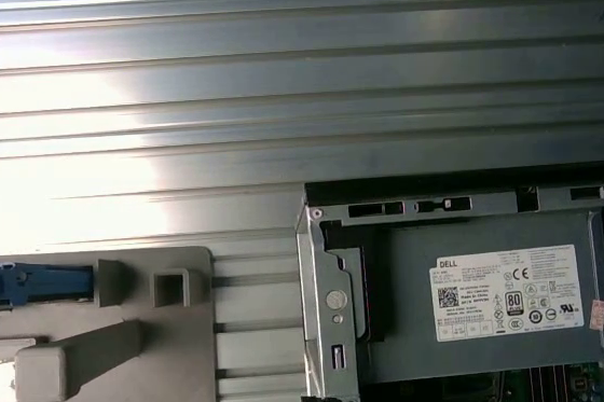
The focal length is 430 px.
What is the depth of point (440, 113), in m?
0.38
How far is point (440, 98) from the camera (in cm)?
38.5
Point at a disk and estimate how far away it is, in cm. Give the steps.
Pixel: (25, 285)
Edge pixels: (28, 264), (29, 303)
Size in pixels = sqrt((29 - 28)**2 + (303 - 264)**2) = 39 px
Real size ~ 2.4 cm
Depth = focal length * real size / size in pixels = 430 * 2.4 / 39 = 26.5 cm
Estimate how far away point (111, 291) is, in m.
0.35
